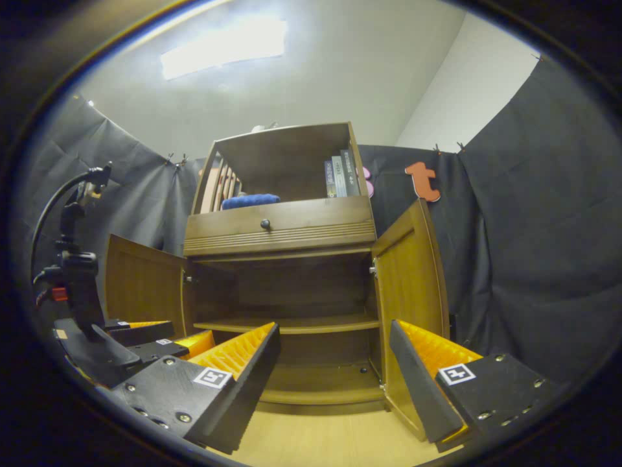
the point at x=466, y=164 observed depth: 100cm
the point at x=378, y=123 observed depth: 205cm
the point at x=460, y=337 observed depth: 67cm
